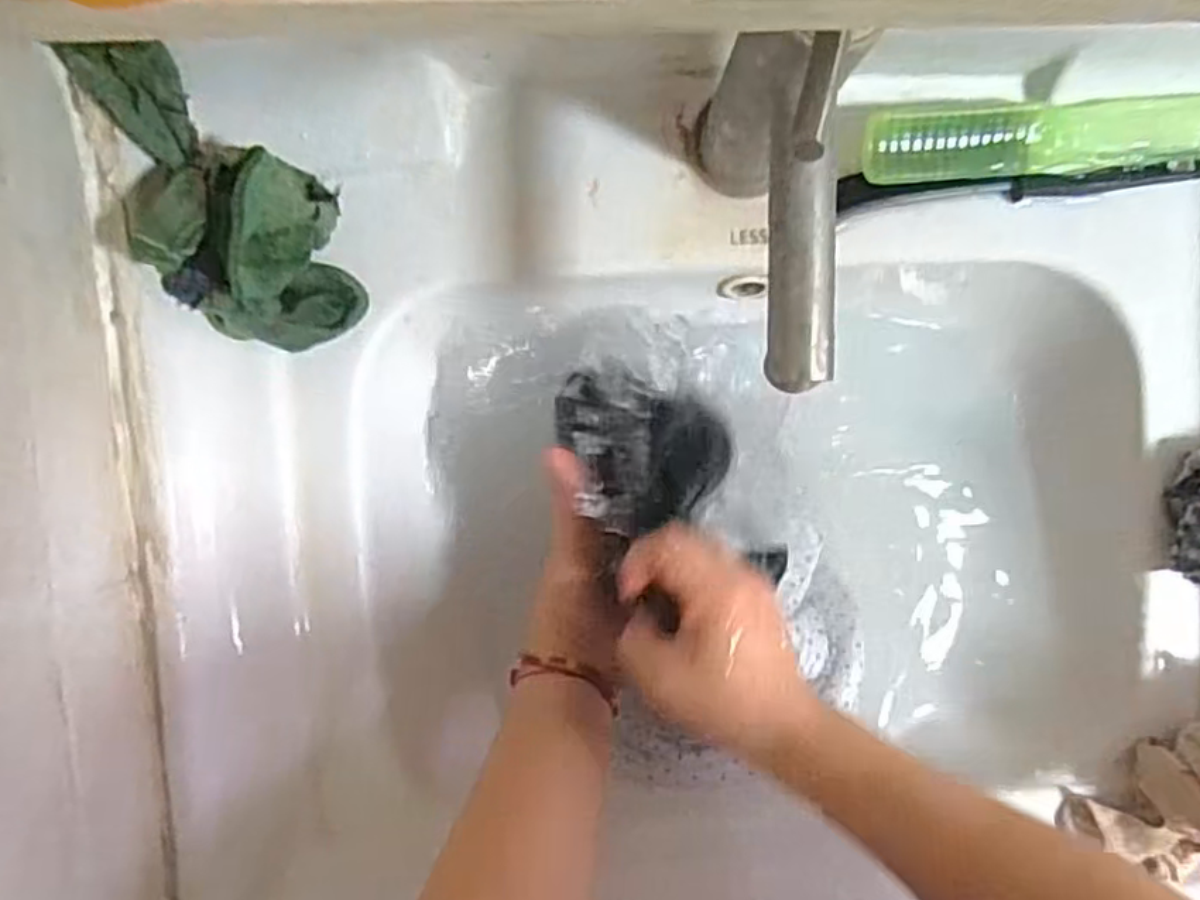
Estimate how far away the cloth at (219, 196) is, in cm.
39.5
